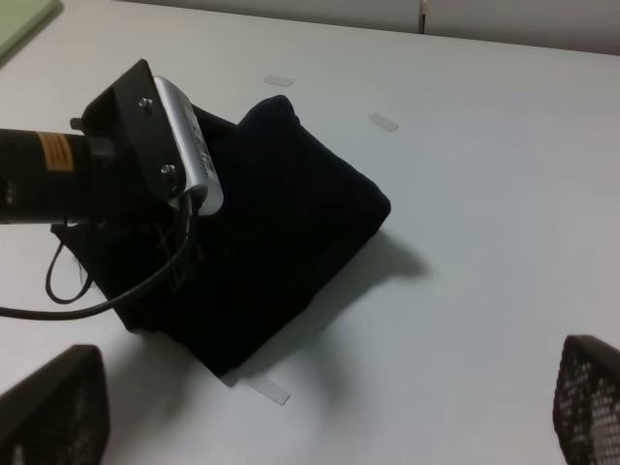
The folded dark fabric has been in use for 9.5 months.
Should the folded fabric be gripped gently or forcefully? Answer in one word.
Gently
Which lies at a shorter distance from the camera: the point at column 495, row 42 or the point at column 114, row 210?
The point at column 114, row 210 sits closer.
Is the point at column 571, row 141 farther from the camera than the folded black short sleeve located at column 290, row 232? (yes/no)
Yes.
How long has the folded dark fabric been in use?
9.5 months
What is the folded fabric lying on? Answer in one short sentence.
It is lying on a plain white surface.
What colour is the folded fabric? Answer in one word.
Black
